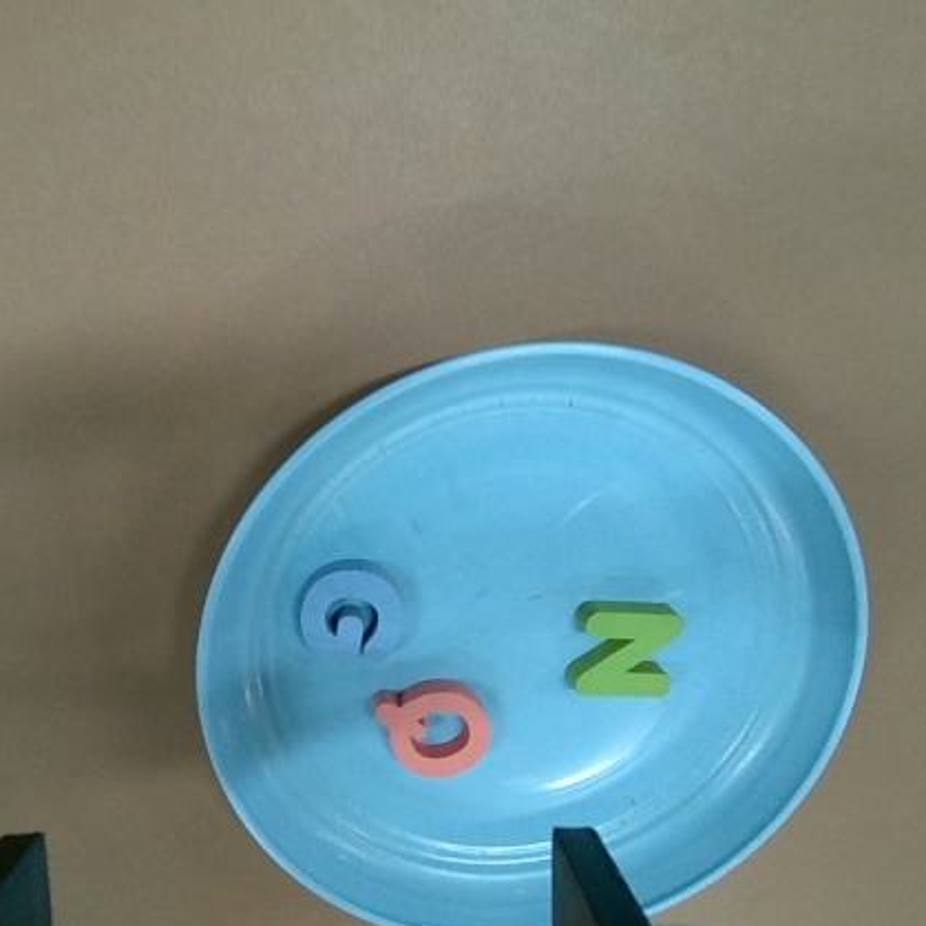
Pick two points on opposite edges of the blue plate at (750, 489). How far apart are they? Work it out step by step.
Physical size ≈ 19.4 cm
Edge pixels: (203, 734), (858, 551)
Size in pixels = √((858 − 203)² + (734 − 551)²) = 680 px
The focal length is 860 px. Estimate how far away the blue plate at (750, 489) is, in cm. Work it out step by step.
Depth = focal length × physical size ÷ size in pixels = 860 × 19.4 ÷ 680 = 24.5 cm
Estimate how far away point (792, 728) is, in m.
0.268
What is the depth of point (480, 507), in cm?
25.3
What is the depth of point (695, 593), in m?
0.265
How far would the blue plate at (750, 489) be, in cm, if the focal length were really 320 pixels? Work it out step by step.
Depth = focal length × physical size ÷ size in pixels = 320 × 19.4 ÷ 680 = 9.1 cm
